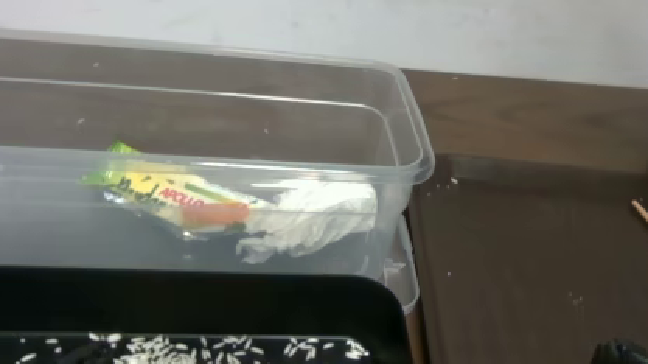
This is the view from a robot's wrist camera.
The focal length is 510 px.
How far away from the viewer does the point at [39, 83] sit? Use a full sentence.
From the lens, the point at [39, 83] is about 0.349m away.

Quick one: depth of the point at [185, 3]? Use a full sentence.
The point at [185, 3] lies at roughly 0.559m from the camera.

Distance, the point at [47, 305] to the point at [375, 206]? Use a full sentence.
In the real scene, the point at [47, 305] and the point at [375, 206] are separated by 0.178m, point to point.

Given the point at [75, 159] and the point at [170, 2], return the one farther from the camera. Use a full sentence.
Comparing how far the point at [75, 159] and the point at [170, 2] are from the camera, the farther is the point at [170, 2].

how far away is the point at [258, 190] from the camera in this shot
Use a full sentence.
From the viewpoint of this photo, the point at [258, 190] is 0.262m away.

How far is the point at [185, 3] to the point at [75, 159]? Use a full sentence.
The estimated distance from the point at [75, 159] to the point at [185, 3] is 0.369m.

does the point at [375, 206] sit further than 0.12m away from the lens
Yes.

